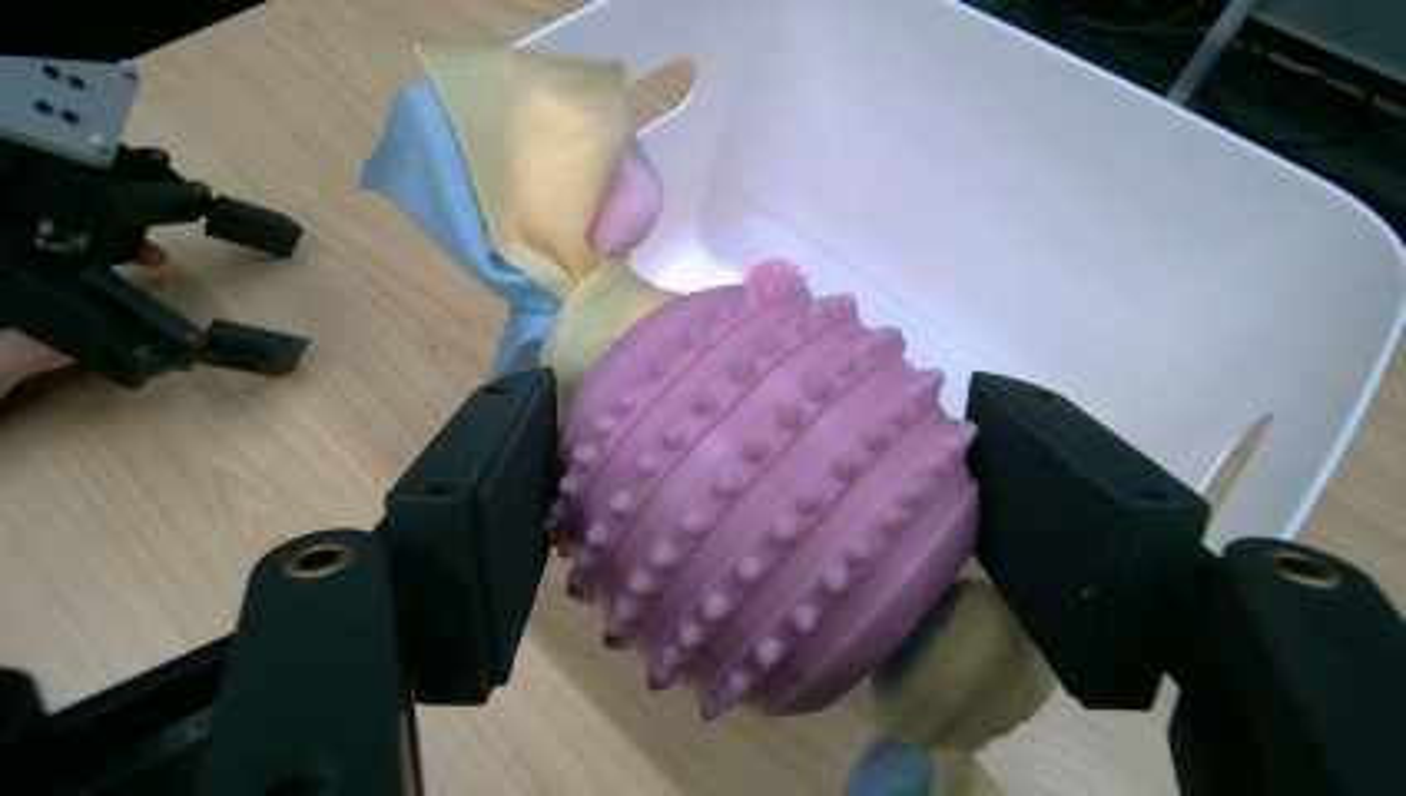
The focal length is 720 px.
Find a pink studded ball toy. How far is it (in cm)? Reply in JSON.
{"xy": [764, 512], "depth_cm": 8.1}
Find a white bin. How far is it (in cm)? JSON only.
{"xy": [1095, 253], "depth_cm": 28.1}
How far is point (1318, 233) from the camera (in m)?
0.22
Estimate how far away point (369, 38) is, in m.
0.49
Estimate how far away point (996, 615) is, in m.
0.09
